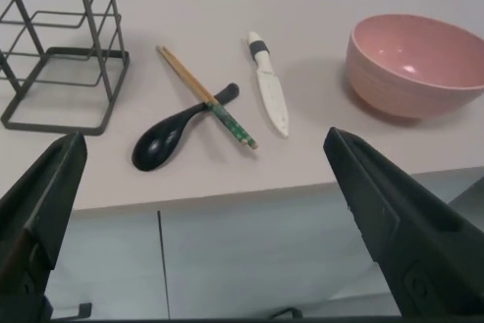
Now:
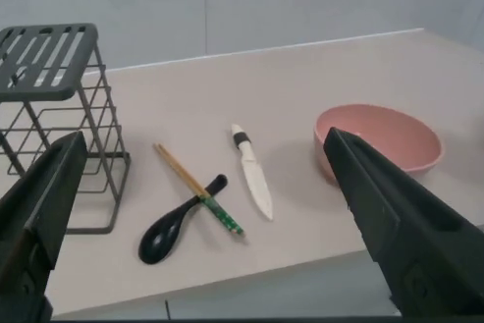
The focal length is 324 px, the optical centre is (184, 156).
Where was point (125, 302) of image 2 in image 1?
[113, 208]
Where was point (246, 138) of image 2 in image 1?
[265, 48]
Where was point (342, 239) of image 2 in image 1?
hidden
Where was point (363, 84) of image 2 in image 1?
[404, 4]
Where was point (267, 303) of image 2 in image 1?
[266, 227]
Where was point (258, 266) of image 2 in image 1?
[267, 183]
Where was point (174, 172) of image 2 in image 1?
[178, 77]
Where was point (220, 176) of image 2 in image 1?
[231, 85]
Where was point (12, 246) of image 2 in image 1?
on the gripper
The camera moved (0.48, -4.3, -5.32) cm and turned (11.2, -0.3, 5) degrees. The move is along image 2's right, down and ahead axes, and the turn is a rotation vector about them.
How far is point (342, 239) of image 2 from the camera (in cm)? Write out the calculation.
Match in image 1: hidden, so can't triangulate
Depth: about 38.3 cm
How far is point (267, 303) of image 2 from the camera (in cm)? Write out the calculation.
Match in image 1: (266, 227)
Lens distortion: small
With the camera's turn undone = (266, 227) rotated by (-11.2, 0.3, -5) degrees = (282, 289)
Parallax in x = 282 - 267 = 15 px
Pixels from centre = 282 - 184 = 98 px
Depth = (focal length * move right - pixels from centre * move ahead) / parallax = (324 * 0.48 - 98 * (-5.32)) / 15 = (155.52 - (-521.36)) / 15 = 676.88 / 15 = 45.1 cm
